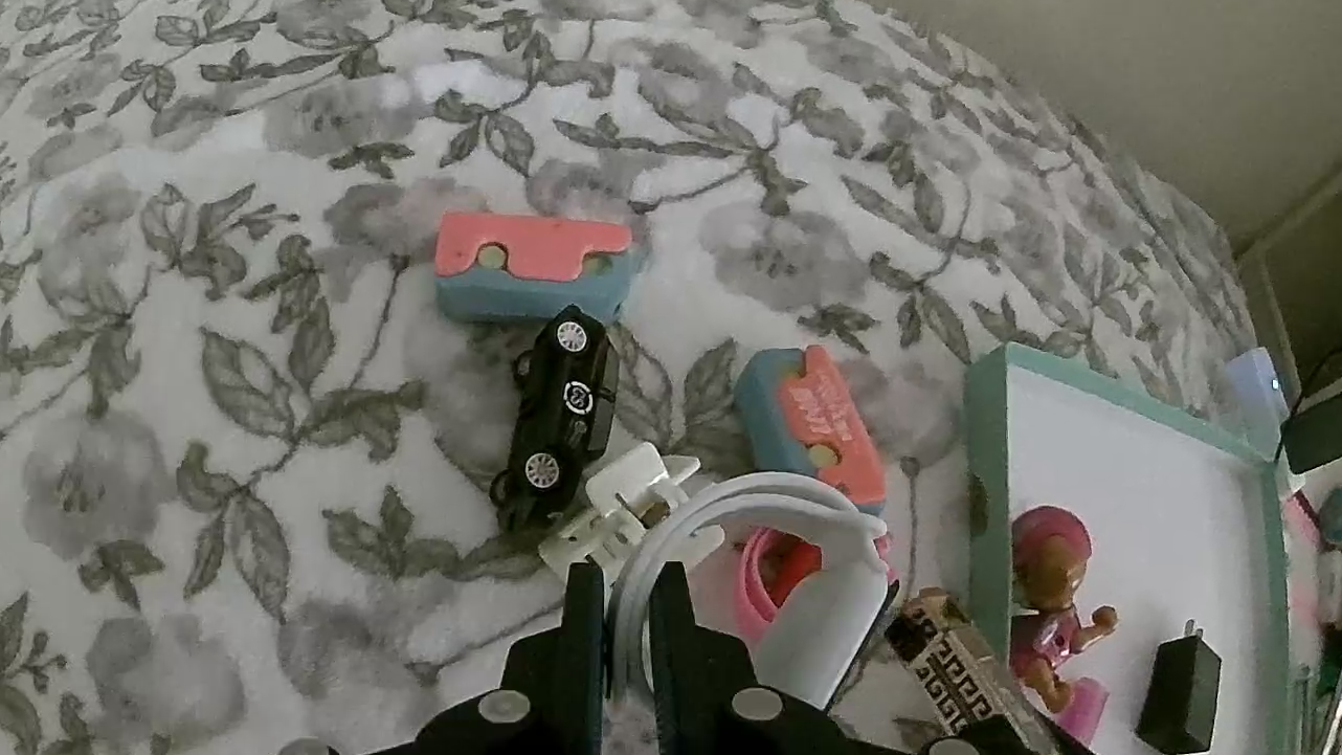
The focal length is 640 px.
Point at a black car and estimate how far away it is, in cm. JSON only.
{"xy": [569, 371], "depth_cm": 19.0}
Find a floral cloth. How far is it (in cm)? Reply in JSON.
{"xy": [146, 446], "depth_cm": 18.4}
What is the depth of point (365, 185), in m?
0.238
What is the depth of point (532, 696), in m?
0.085
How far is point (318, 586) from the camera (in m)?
0.181
